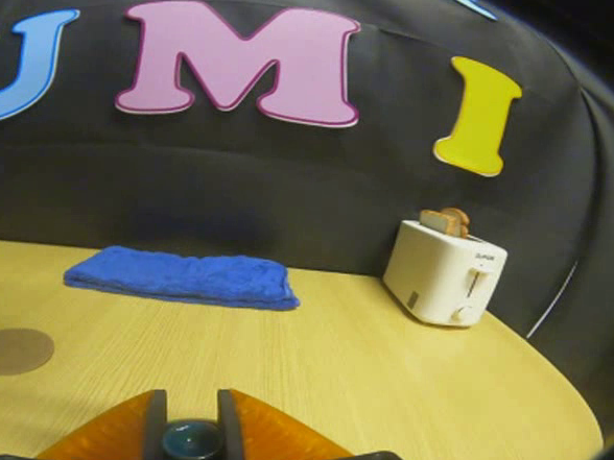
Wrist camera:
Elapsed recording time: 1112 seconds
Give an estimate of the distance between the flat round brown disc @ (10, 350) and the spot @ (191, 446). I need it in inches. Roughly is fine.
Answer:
12 inches
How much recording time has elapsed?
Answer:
1112 seconds
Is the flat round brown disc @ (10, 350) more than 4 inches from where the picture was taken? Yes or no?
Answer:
yes
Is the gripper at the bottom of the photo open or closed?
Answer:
The gripper is open, with a gap between its fingers.
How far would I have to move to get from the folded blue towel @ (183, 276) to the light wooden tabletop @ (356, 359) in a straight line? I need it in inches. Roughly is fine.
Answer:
12 inches
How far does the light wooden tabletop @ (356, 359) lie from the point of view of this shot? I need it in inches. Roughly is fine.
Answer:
16 inches
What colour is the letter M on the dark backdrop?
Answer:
The letter M is pink.
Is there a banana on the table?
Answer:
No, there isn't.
